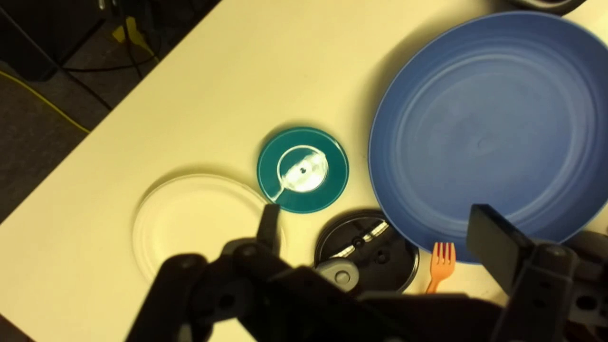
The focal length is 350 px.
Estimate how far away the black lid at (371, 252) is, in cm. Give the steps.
Actual span ≈ 12.2 cm
Edge pixels: (326, 226), (413, 277)
Span in pixels = √((413 - 326)² + (277 - 226)²) = 101 px
Depth = focal length × actual span / span in pixels = 350 × 12.2 / 101 = 42.3 cm
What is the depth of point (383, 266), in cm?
40.9
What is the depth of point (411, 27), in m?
0.343
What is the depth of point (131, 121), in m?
0.380
